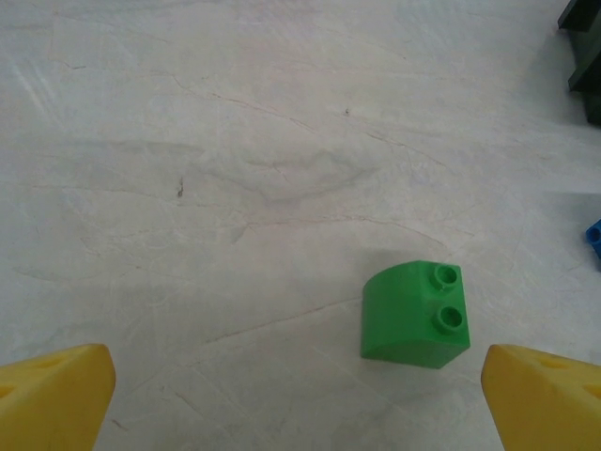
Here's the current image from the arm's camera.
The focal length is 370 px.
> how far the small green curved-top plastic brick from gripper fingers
5.4 cm
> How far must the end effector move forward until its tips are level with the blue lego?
9.2 cm
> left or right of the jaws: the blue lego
right
